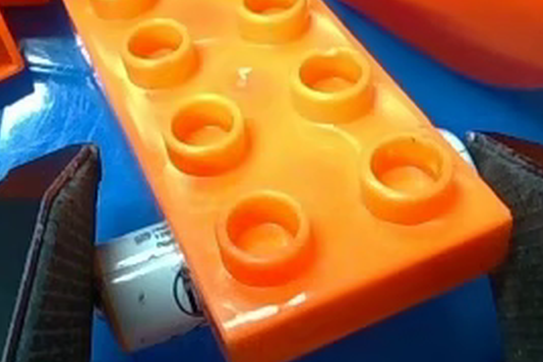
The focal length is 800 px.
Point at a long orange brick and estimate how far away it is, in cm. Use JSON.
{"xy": [283, 165], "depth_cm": 8.9}
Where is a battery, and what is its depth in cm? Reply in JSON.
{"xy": [153, 287], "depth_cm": 9.5}
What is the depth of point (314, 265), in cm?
8.3
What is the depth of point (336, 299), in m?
0.082
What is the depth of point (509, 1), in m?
0.103
